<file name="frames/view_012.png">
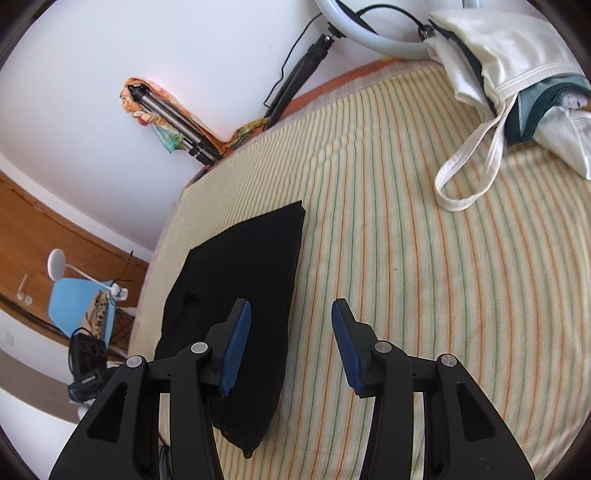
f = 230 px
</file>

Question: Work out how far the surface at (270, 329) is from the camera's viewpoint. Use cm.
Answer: 16.0

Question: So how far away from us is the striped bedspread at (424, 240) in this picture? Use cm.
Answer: 12.3

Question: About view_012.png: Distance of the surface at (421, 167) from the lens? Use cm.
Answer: 14.7

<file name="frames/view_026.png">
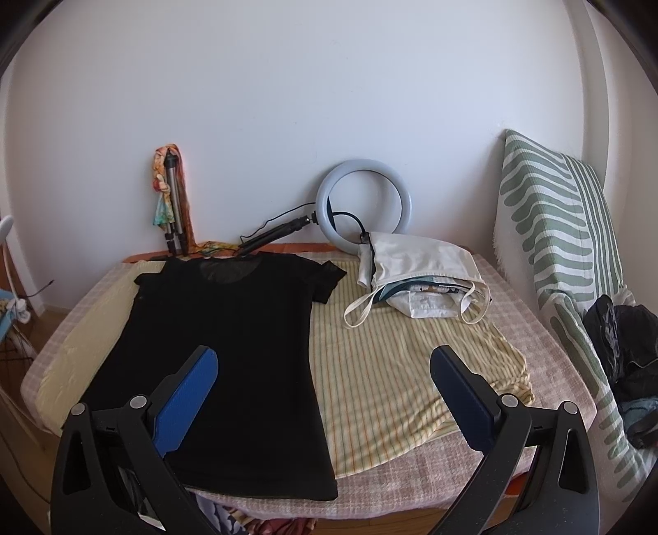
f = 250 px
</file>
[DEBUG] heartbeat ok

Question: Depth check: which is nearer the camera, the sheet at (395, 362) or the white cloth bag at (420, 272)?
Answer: sheet

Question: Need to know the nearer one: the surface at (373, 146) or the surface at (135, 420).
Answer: surface at (135, 420)

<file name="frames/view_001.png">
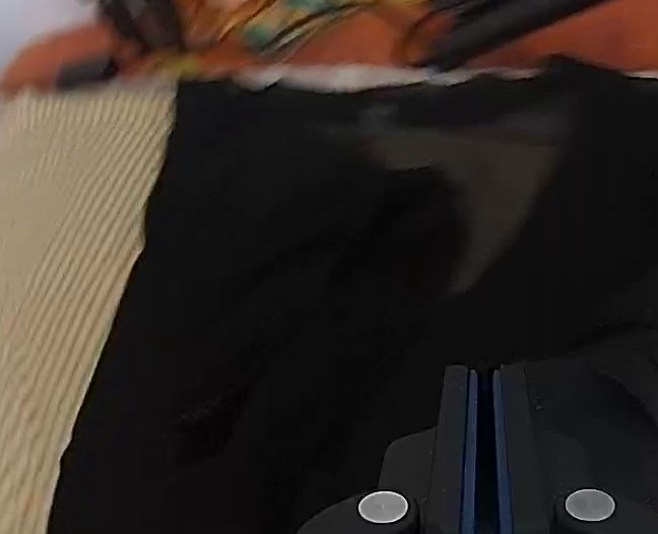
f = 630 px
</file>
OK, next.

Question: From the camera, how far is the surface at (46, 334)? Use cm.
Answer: 29.3

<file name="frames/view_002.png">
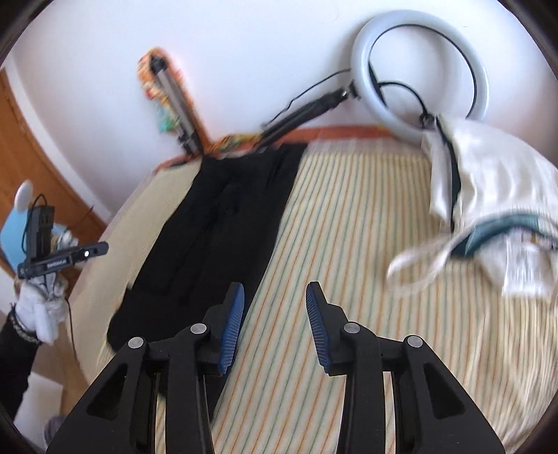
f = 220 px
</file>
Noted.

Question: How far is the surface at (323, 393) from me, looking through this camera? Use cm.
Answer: 13.7

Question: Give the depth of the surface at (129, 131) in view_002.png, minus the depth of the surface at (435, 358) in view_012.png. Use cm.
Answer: 47.1

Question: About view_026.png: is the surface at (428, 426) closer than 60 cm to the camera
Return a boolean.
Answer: true

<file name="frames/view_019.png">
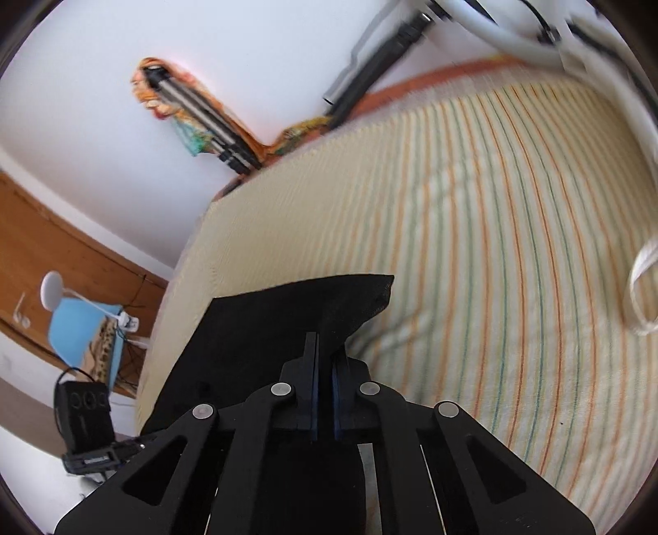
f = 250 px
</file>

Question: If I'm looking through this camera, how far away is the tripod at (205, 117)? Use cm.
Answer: 33.7

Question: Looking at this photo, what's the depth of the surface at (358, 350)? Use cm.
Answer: 13.2

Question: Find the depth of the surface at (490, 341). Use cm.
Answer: 9.1

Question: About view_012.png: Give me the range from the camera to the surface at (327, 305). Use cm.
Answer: 14.7

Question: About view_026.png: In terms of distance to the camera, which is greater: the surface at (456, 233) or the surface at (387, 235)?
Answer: surface at (456, 233)

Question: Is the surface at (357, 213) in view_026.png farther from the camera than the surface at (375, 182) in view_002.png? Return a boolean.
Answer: true

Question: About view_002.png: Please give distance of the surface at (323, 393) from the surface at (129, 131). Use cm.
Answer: 85.3

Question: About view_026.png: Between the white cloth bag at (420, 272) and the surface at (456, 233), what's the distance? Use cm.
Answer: 38.1

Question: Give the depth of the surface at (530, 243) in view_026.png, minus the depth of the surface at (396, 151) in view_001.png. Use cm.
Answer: 25.0

